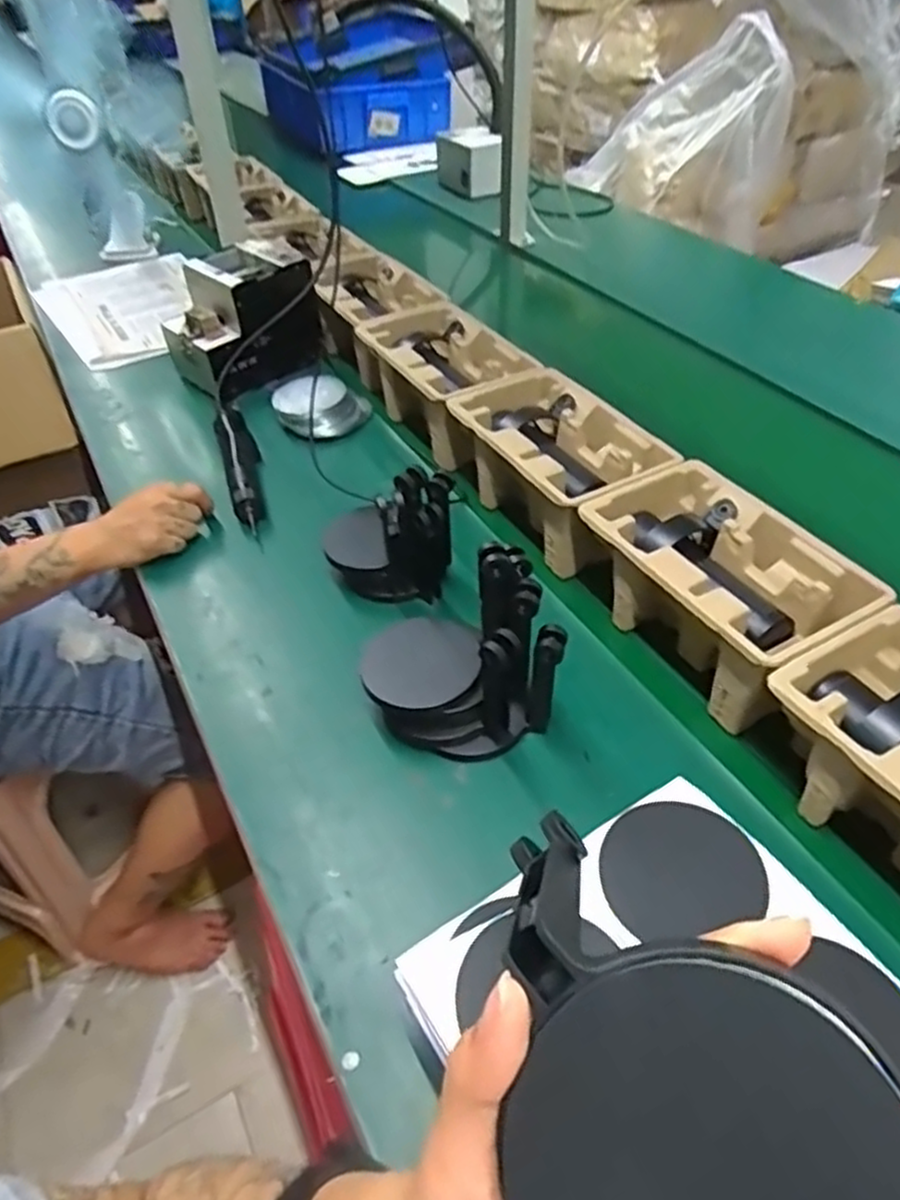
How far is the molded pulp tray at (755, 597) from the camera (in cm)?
65.6
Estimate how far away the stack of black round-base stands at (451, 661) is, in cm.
58.2
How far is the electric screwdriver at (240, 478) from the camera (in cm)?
87.9
